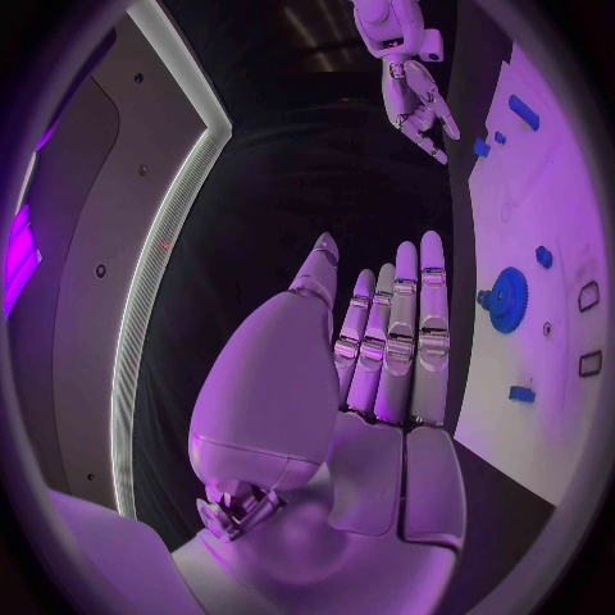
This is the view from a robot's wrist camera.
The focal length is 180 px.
Input: Of the surface at x=392, y=200 and the surface at x=213, y=229, is the latter farther from the camera?
[A] No
[B] Yes
Output: B
Input: Of the surface at x=215, y=246 and the surface at x=204, y=176, is the latter farther from the camera?
[A] No
[B] Yes
Output: B
Input: Of the surface at x=303, y=197 and the surface at x=301, y=114, is the latter farther from the camera?
[A] No
[B] Yes
Output: B
Input: camera to the surface at x=185, y=324 distance pls
[A] 0.821 metres
[B] 0.531 metres
Output: A
